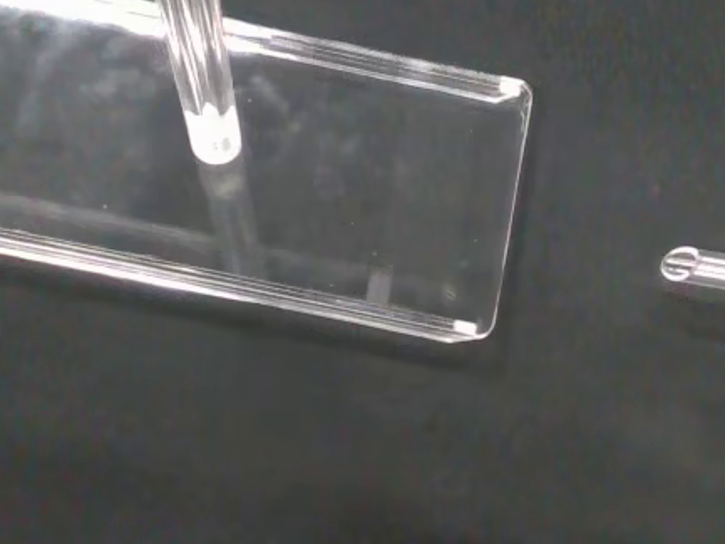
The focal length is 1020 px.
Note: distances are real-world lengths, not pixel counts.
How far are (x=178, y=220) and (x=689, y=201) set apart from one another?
16.9 centimetres

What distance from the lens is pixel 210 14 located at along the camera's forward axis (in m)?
0.270

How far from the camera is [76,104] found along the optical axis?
1.124 feet

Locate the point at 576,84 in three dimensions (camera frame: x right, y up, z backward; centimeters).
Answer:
(7.5, 6.6, -35.7)

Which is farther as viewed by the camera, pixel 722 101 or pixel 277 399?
pixel 722 101

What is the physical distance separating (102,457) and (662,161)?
20.5cm

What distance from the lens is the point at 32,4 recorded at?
357 mm

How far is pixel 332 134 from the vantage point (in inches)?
13.49

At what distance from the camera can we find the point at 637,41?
0.365 metres

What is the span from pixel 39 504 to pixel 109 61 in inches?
5.77

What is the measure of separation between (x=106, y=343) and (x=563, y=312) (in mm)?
142

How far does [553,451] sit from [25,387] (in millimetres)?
157

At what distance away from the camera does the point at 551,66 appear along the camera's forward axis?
35.9 cm

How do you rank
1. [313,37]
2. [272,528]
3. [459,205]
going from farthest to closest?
[313,37]
[459,205]
[272,528]

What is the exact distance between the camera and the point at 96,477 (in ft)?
0.981

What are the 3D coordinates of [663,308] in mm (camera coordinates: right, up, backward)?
(97, -12, -326)

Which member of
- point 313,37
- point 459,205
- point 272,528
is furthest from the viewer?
point 313,37

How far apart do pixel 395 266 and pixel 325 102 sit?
0.064 metres

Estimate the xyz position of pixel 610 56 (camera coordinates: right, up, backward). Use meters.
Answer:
(0.088, 0.077, -0.362)

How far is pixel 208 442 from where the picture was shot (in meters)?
0.304

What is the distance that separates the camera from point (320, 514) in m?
0.297

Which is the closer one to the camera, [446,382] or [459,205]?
[446,382]
